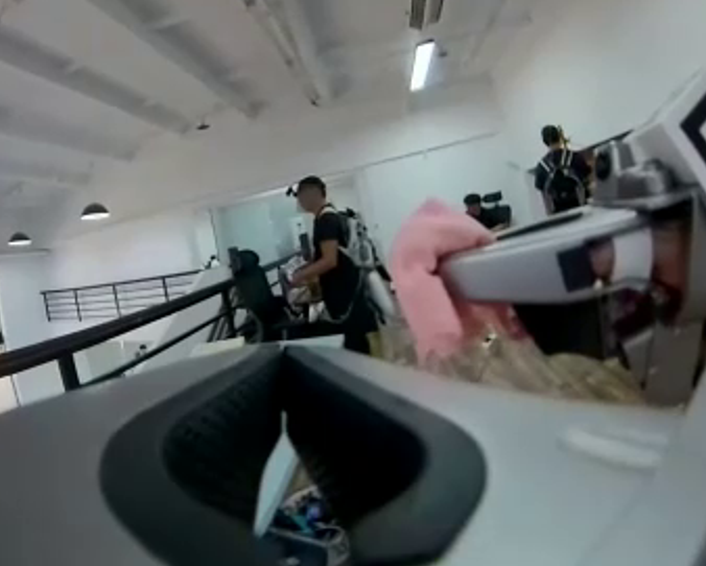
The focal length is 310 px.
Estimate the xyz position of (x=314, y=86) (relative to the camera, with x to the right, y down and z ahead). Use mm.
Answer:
(-473, -2877, 4064)

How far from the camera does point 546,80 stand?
3.365 metres

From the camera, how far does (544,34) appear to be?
9.562 feet

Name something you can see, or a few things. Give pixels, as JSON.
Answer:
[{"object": "cloth", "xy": [435, 280]}]

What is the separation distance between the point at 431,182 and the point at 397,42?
2.291 m

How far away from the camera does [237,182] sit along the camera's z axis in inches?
203.87

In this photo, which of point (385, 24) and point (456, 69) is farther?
point (456, 69)

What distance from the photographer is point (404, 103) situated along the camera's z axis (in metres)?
4.803

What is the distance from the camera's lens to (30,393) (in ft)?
17.607

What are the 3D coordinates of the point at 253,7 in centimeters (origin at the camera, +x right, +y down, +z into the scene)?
(-80.3, -248.5, 206.0)

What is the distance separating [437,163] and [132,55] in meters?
4.809

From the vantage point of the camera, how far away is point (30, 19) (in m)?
1.265

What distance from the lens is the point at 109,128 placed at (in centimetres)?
390.9

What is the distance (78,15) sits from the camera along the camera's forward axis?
152.8cm

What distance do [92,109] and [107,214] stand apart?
1.835 m

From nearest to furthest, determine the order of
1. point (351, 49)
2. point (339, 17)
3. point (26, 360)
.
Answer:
point (26, 360)
point (339, 17)
point (351, 49)

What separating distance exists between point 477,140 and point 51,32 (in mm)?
6141
